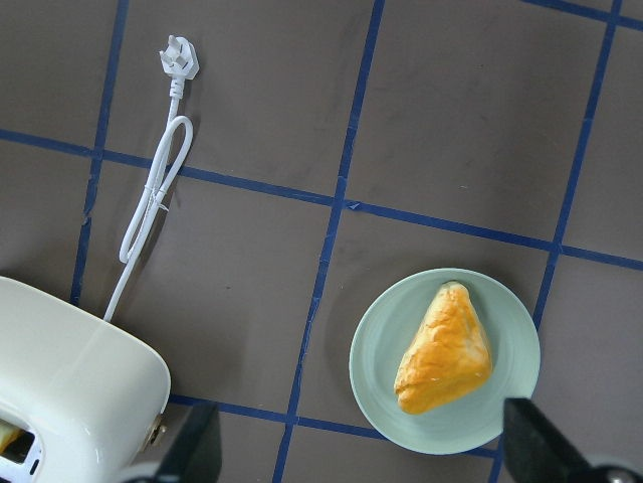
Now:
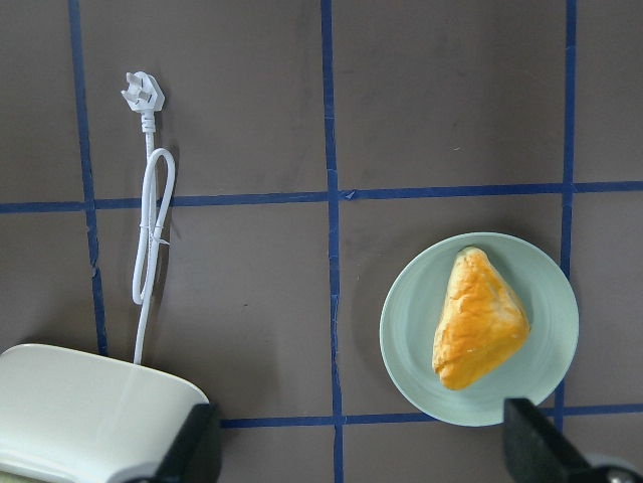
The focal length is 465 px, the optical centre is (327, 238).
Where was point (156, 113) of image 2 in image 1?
[187, 81]
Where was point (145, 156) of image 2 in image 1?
[165, 120]
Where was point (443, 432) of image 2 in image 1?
[387, 452]
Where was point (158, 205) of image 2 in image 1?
[166, 170]
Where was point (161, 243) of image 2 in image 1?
[160, 207]
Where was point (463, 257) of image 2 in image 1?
[447, 289]
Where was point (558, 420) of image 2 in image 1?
[497, 462]
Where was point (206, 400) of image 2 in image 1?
[167, 371]
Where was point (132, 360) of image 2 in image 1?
[102, 316]
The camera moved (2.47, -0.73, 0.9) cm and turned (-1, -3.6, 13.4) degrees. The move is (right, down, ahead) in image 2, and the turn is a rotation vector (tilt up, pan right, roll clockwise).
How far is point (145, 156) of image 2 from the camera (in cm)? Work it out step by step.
Same point in image 1: (165, 120)
Lens distortion: small
With the camera's turn undone = (165, 120) rotated by (1, 3.6, -13.4) degrees = (173, 151)
Shift in x = 173 - 145 = 28 px
Pixels from centre = 173 - 327 = -154 px
Depth = (focal length * move right - pixels from centre * move ahead) / shift = (465 * 2.47 - (-154) * 0.9) / 28 = (1148.55 - (-138.6)) / 28 = 1287.15 / 28 = 46.0 cm
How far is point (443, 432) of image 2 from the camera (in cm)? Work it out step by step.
Same point in image 1: (387, 452)
Lens distortion: small
With the camera's turn undone = (387, 452) rotated by (1, 3.6, -13.4) degrees = (464, 422)
Shift in x = 464 - 443 = 21 px
Pixels from centre = 464 - 327 = 137 px
Depth = (focal length * move right - pixels from centre * move ahead) / shift = (465 * 2.47 - 137 * 0.9) / 21 = (1148.55 - 123.3) / 21 = 1025.25 / 21 = 48.8 cm
